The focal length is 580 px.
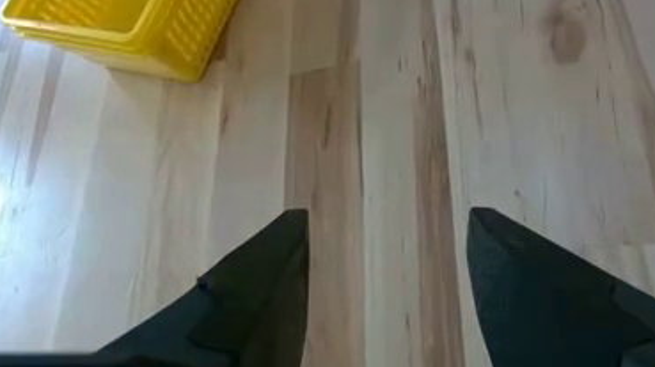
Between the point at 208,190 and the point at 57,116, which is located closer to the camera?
the point at 208,190

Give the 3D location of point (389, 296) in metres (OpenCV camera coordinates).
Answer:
(0.030, 0.053, 0.275)

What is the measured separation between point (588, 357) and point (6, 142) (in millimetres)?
428

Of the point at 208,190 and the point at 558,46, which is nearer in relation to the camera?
the point at 558,46

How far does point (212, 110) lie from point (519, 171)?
185mm

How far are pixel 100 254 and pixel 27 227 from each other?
0.065 meters

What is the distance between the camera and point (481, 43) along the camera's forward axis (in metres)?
0.305

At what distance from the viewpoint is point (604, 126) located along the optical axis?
10.49 inches

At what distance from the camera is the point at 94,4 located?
388 mm

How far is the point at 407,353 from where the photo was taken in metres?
0.263

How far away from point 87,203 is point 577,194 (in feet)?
0.922

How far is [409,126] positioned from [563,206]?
0.286 feet

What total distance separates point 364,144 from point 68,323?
0.640 feet

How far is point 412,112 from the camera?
12.00 inches

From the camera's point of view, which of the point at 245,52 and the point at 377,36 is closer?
the point at 377,36

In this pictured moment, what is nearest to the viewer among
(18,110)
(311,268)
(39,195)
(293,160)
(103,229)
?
(311,268)

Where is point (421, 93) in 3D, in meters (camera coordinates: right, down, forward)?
(0.051, -0.049, 0.307)

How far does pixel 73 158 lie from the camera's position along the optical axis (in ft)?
1.243

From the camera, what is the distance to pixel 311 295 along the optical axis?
0.288 m

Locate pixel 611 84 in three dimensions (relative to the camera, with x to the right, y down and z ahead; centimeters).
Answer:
(13.8, -4.8, 27.2)

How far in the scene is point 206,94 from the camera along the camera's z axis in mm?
359

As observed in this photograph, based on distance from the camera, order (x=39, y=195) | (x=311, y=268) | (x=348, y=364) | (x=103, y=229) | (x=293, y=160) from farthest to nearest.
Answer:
(x=39, y=195) > (x=103, y=229) > (x=293, y=160) > (x=311, y=268) > (x=348, y=364)

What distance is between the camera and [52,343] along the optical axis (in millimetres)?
332
